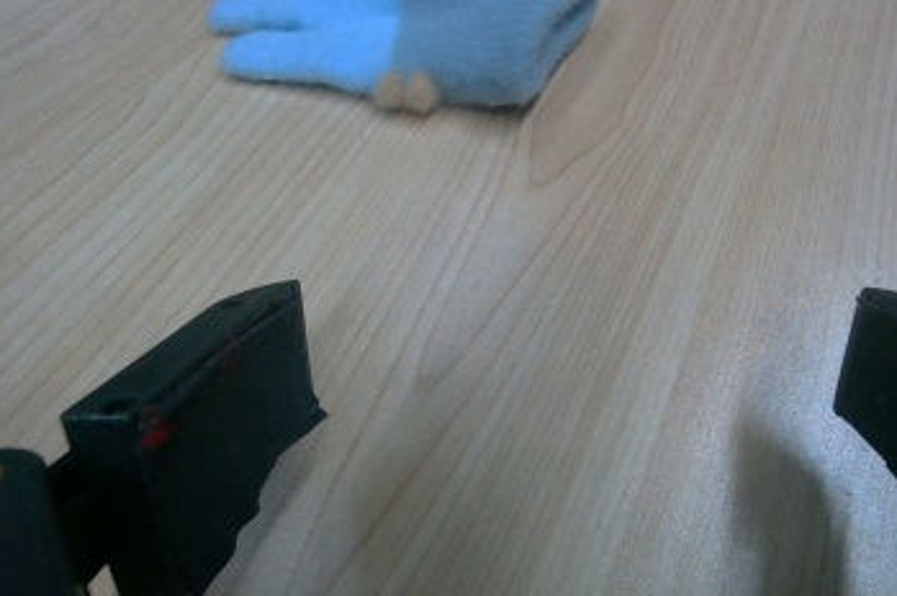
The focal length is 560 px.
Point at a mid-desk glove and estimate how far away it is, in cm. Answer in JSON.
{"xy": [415, 39], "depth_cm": 15.9}
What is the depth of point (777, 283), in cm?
12.4
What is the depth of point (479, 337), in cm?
12.1
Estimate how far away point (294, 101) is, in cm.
16.8
